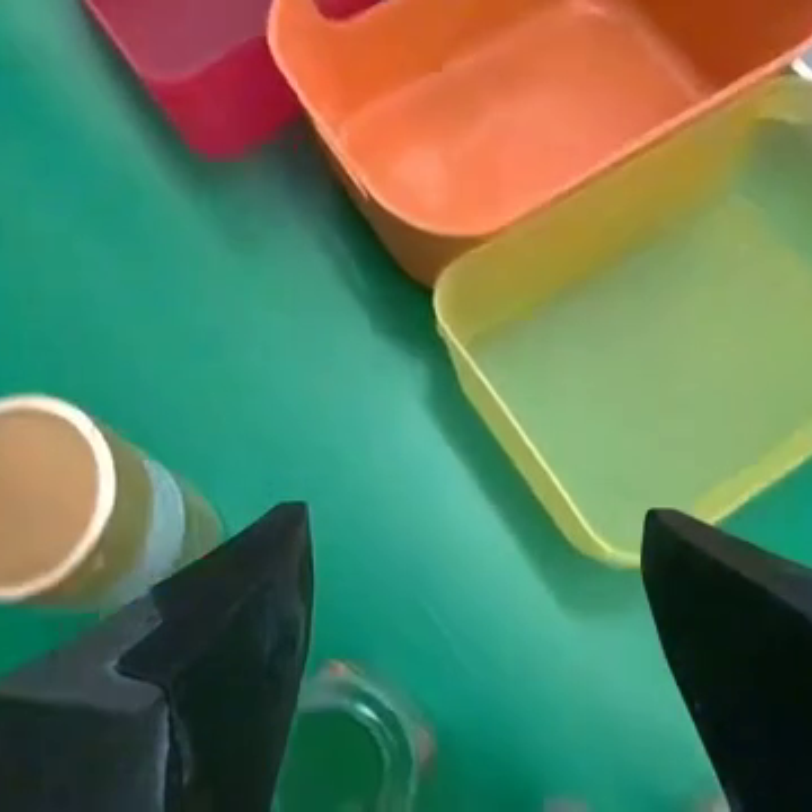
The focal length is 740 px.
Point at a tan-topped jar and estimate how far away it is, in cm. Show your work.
Pixel: (57, 522)
Edge pixels: (0, 602), (116, 435)
Apparent span = sqrt((116 - 0)**2 + (602 - 435)**2) = 203 px
True span ~ 5.3 cm
Distance from the camera = focal length * true span / apparent span = 740 * 5.3 / 203 = 19.3 cm
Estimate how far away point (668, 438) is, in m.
0.310
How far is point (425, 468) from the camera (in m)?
0.316
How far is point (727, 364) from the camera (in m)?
0.319
